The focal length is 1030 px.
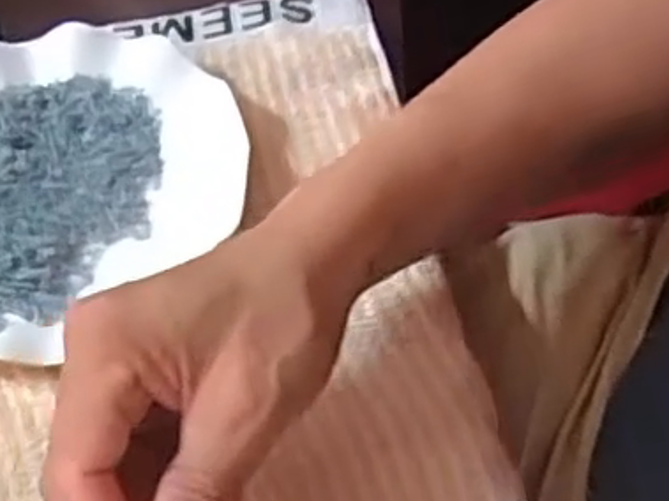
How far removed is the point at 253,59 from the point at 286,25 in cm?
3.4

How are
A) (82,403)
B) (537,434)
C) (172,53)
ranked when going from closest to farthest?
(82,403) < (537,434) < (172,53)

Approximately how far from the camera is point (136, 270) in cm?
45.4

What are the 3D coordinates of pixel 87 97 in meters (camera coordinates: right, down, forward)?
(-0.119, -0.074, 0.493)

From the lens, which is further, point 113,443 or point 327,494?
point 327,494

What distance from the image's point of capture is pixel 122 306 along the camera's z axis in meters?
0.31

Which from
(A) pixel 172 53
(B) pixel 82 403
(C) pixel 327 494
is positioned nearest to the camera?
(B) pixel 82 403

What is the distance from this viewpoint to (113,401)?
298 mm

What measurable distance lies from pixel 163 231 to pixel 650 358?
0.718 ft

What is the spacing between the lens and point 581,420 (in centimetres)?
44.0

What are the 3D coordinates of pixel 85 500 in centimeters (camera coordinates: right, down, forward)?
(-7.2, 7.2, 29.4)

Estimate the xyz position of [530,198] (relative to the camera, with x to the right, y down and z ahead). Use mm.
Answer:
(76, -20, 409)

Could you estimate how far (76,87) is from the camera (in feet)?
1.62

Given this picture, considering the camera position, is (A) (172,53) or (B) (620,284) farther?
(A) (172,53)

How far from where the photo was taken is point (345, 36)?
520 millimetres

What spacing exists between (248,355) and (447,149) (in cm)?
12.5

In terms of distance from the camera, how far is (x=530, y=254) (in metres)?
0.50

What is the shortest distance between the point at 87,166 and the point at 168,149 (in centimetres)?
3.8

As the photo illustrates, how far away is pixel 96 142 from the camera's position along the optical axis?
1.565 feet

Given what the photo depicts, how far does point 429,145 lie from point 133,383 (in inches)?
5.86

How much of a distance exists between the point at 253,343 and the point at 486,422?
4.97 inches

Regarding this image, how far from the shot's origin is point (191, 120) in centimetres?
48.2

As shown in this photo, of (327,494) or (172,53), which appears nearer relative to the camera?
(327,494)
